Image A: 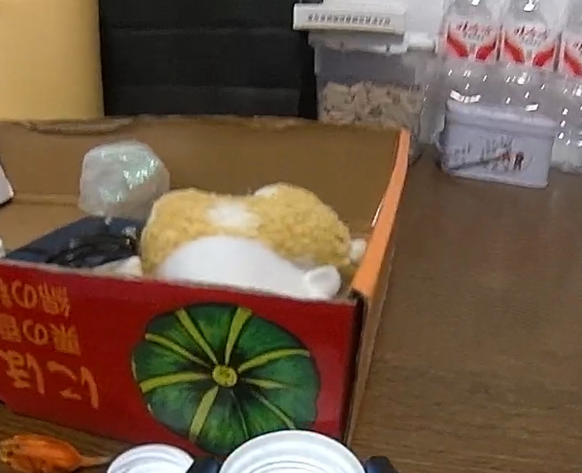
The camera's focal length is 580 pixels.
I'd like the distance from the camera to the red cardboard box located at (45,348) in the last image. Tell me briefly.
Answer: It's roughly 179 mm from the lens.
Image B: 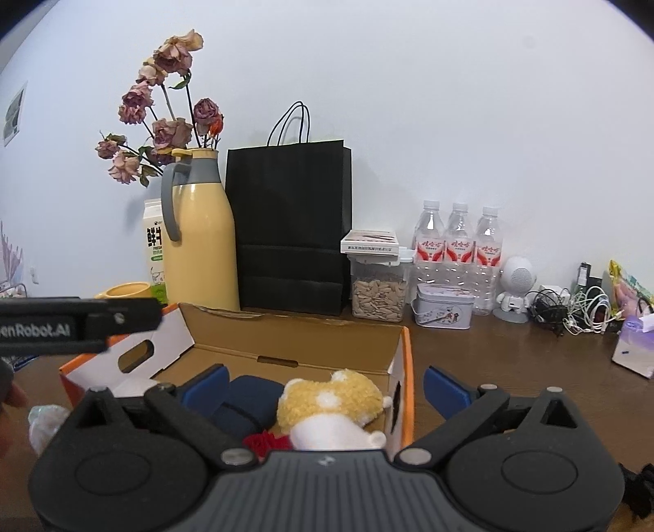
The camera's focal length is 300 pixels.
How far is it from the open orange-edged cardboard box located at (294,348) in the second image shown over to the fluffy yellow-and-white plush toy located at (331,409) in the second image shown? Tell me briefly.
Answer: The distance is about 167 mm.
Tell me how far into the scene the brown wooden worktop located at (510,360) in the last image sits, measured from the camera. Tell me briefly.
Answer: It's 406 mm away.
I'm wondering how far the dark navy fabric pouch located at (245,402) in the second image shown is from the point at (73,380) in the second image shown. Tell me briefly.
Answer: They're about 190 mm apart.
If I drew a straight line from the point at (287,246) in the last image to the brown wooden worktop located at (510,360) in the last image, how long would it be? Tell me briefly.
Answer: About 446 mm apart.
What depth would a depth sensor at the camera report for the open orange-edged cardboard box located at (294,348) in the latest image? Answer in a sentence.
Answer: The camera is 395 mm from the open orange-edged cardboard box located at (294,348) in the latest image.
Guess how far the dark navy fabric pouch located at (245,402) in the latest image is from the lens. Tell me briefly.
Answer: Roughly 274 mm from the viewpoint.
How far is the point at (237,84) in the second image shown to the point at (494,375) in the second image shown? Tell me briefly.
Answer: Just about 811 mm.
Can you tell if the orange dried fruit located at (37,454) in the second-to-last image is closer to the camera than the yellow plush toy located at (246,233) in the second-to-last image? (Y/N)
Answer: Y
